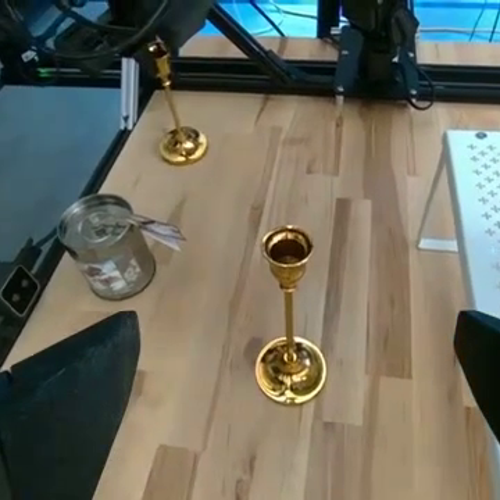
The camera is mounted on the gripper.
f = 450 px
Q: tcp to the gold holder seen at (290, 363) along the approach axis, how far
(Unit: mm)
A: Around 264 mm forward.
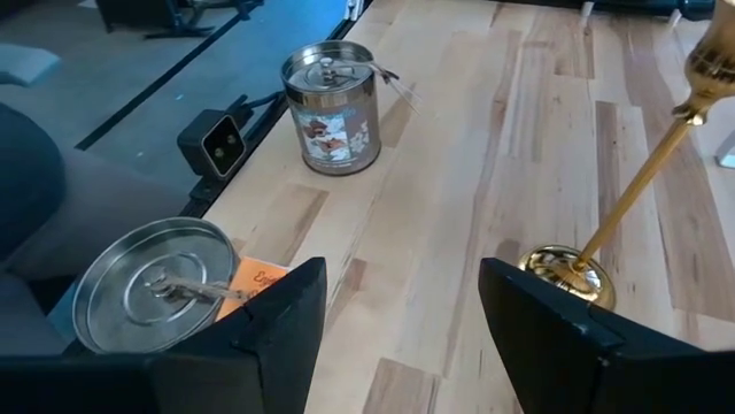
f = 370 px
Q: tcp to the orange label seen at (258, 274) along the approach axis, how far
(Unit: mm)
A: Around 61 mm forward.
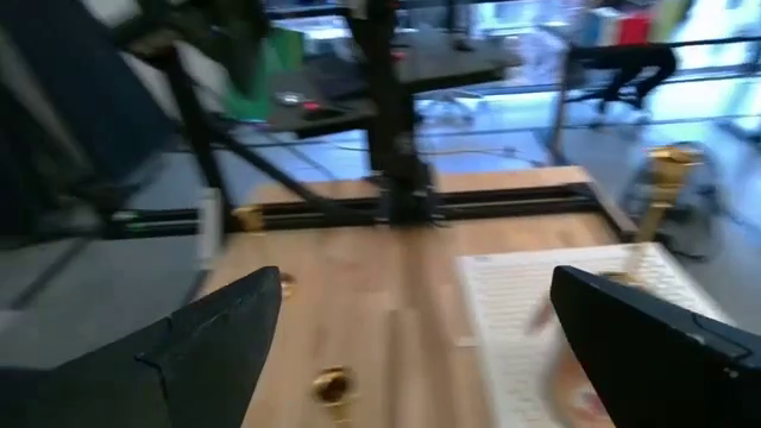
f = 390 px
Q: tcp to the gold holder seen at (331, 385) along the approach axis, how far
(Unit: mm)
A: Around 131 mm forward.
